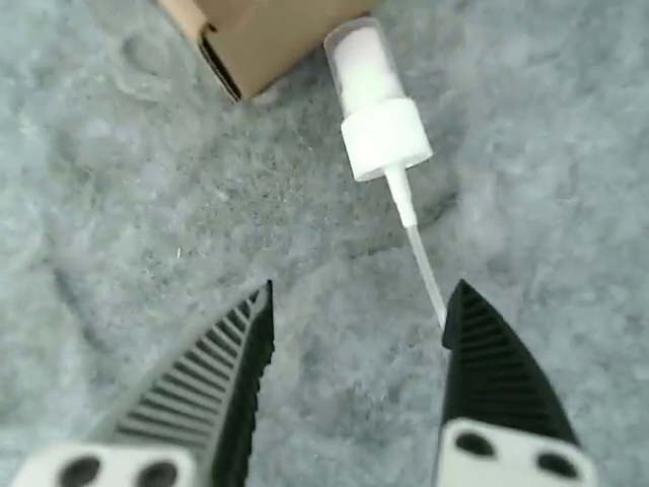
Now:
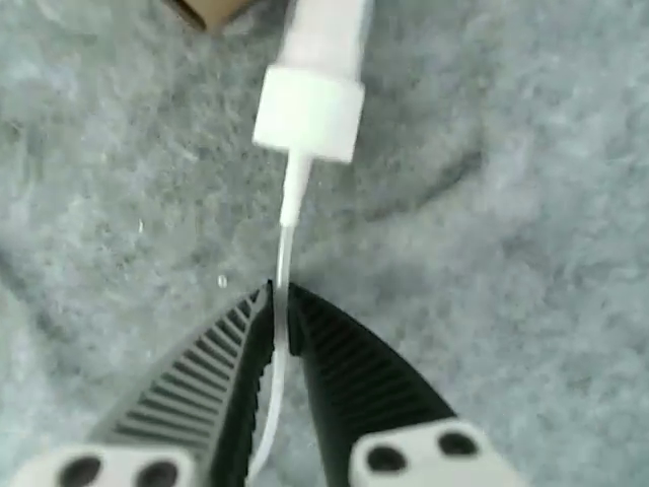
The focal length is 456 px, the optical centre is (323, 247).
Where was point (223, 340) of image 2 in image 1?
on the gripper
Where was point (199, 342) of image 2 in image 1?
on the gripper
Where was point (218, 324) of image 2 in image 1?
on the gripper
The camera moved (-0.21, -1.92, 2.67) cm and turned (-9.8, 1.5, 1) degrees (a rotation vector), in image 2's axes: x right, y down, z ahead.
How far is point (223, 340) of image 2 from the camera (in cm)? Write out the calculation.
In image 1: it moves with the camera, so can't triangulate
Depth ≈ 10.6 cm
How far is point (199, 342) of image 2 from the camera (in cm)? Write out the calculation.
In image 1: it moves with the camera, so can't triangulate
Depth ≈ 10.5 cm
